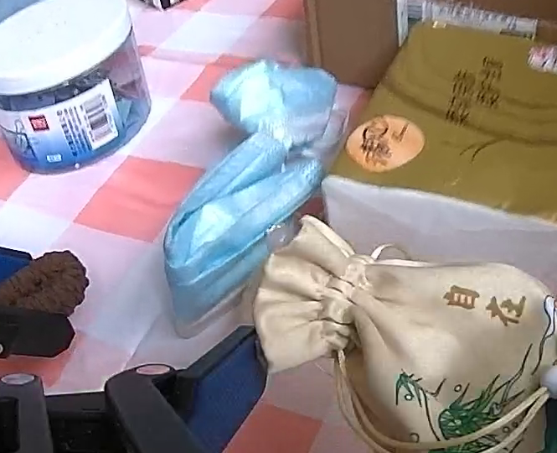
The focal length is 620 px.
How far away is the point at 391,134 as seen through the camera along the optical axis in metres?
0.239

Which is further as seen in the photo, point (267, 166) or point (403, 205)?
point (267, 166)

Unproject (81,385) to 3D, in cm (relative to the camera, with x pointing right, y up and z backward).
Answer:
(-8.4, -6.5, -24.7)

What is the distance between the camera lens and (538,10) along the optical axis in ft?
1.312

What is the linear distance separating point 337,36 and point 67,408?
296 mm

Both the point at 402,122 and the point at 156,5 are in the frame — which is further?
the point at 156,5

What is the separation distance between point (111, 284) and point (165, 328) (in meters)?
0.040

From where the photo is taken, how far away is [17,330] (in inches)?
8.11

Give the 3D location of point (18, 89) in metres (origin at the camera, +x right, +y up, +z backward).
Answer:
(-0.143, 0.070, -0.311)

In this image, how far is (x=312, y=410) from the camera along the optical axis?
0.227 meters

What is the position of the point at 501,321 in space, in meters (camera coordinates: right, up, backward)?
(0.046, -0.021, -0.125)

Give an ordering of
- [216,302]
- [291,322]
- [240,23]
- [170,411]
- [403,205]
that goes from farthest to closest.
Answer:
[240,23] > [216,302] > [403,205] > [291,322] > [170,411]

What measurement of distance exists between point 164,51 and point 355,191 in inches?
10.37

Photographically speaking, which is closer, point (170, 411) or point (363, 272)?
point (170, 411)

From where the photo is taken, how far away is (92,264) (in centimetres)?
29.7

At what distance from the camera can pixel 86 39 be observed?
31.7cm

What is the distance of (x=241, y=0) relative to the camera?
48.2 cm

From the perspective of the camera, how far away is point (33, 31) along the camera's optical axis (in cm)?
33.7

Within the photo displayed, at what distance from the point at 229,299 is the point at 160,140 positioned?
0.447ft

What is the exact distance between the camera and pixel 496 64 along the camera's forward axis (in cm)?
26.7

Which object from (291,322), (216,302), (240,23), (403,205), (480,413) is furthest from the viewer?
(240,23)

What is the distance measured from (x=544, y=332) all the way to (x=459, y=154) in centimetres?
11.7

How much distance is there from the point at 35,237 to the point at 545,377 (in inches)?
10.76
